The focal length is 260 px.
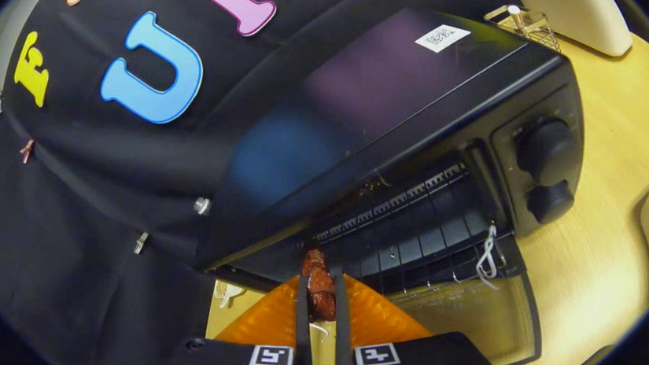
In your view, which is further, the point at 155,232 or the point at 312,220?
the point at 155,232

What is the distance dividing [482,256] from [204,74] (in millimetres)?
710

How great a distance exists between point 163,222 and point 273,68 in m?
0.817

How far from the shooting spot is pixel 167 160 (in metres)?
0.732

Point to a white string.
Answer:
(486, 260)

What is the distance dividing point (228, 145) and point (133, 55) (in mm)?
442

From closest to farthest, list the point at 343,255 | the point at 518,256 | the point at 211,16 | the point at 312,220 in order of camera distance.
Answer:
the point at 312,220
the point at 518,256
the point at 343,255
the point at 211,16

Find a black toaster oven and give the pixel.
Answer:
(405, 108)

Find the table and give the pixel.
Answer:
(595, 257)

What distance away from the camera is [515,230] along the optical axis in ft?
0.613

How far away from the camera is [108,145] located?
653mm

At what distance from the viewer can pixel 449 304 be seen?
217 millimetres

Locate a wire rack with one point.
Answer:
[422,235]

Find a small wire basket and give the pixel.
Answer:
(529, 26)

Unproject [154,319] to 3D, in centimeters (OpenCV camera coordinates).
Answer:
(-64.7, 61.7, 68.9)

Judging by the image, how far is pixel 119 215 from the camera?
83.1 centimetres

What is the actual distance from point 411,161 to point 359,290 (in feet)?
0.256

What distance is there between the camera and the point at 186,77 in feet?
1.838

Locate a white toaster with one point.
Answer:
[567,2]

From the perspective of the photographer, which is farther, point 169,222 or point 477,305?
point 169,222

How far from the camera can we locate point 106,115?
59.5cm

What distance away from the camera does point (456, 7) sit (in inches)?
17.05

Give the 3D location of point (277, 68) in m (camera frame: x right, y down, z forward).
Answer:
(-0.116, -0.321, 0.571)
